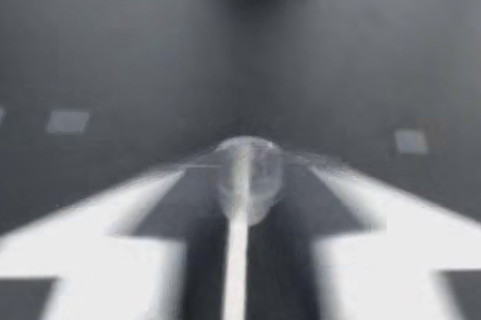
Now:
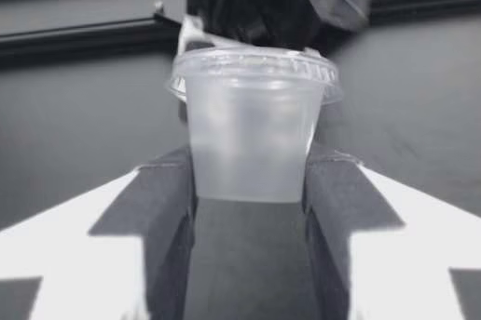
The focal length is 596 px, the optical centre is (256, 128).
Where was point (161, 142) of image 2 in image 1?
out of view
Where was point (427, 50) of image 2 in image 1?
out of view
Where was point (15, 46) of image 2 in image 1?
out of view
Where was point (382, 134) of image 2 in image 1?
[356, 3]
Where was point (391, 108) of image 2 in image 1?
out of view
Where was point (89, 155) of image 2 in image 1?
out of view
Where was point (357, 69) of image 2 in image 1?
out of view
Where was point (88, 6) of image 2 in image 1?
out of view
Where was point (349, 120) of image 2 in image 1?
out of view
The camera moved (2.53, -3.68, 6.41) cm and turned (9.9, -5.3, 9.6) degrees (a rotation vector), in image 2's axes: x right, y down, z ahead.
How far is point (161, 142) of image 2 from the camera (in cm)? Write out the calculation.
Same point in image 1: out of view, so can't triangulate
Depth ~ 43.5 cm
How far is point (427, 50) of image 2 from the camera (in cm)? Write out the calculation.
Same point in image 1: out of view, so can't triangulate
Depth ~ 48.5 cm
